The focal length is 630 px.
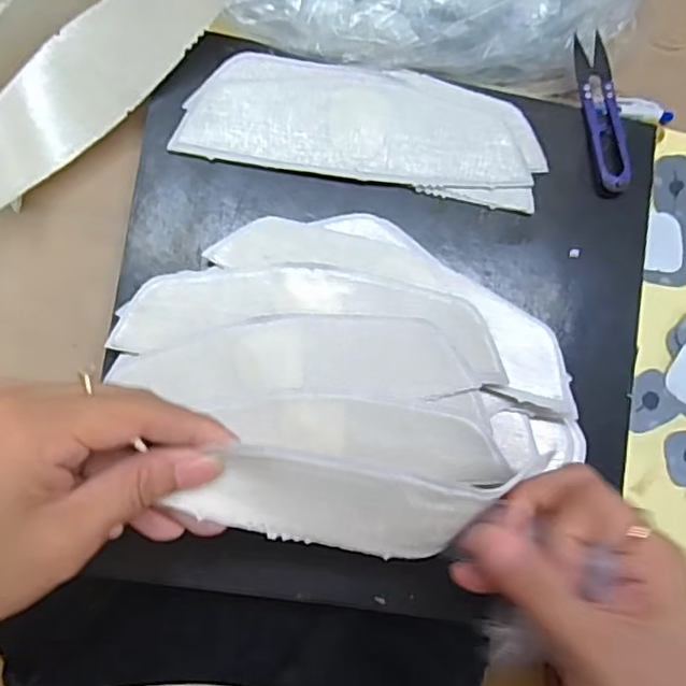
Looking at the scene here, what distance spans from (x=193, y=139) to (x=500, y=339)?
0.654ft

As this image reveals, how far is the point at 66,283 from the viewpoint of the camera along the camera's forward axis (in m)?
0.359

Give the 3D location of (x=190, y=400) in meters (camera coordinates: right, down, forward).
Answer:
(-0.077, 0.029, 0.320)

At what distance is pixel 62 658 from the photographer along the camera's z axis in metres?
0.418

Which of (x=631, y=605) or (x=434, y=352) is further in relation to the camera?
(x=434, y=352)

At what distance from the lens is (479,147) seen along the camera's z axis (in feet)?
1.184

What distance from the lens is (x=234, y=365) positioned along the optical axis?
321 millimetres

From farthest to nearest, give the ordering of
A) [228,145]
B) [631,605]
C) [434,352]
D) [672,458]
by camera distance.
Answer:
[672,458]
[228,145]
[434,352]
[631,605]

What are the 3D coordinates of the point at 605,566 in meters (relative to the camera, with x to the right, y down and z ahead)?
(0.099, 0.084, 0.238)

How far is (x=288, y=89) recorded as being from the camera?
35.2 cm

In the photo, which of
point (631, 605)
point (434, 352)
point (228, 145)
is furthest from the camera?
point (228, 145)

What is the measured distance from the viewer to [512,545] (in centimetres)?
24.2

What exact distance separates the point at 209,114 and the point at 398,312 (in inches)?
6.02

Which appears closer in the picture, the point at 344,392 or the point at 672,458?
the point at 344,392

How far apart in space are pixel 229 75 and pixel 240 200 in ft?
0.225

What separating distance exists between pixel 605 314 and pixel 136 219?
0.275m

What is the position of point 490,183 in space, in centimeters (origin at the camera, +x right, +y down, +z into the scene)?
(8.5, -9.2, 36.2)

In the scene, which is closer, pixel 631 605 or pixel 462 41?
pixel 631 605

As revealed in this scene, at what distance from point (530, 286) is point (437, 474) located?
0.409 ft

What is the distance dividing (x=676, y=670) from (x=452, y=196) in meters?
0.251

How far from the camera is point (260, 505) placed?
243mm

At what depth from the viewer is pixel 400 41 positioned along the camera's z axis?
0.367 metres

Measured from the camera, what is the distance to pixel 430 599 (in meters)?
0.343
